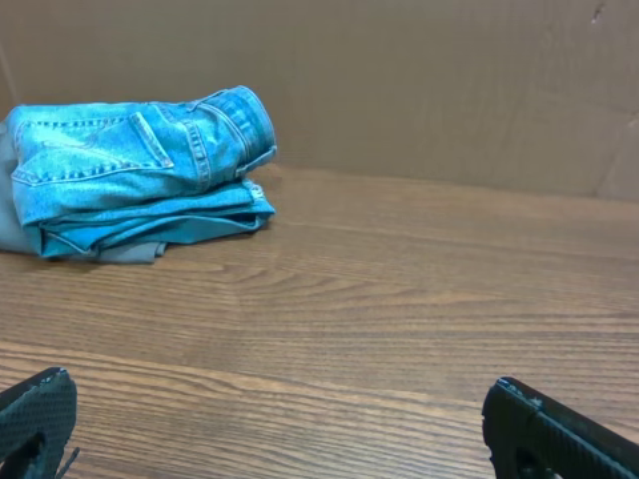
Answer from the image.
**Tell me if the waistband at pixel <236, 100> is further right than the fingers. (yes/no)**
no

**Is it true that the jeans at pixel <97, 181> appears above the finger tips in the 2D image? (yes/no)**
yes

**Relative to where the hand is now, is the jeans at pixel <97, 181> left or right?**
left

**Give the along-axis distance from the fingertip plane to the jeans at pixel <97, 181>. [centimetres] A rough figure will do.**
29 cm

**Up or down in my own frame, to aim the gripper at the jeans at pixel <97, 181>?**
down

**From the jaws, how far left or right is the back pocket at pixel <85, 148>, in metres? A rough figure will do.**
left: 0.19 m

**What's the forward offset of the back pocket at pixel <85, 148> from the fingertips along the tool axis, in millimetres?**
331 mm

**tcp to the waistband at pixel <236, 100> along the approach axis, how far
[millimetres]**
376 mm

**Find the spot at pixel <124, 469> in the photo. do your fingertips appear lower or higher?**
higher

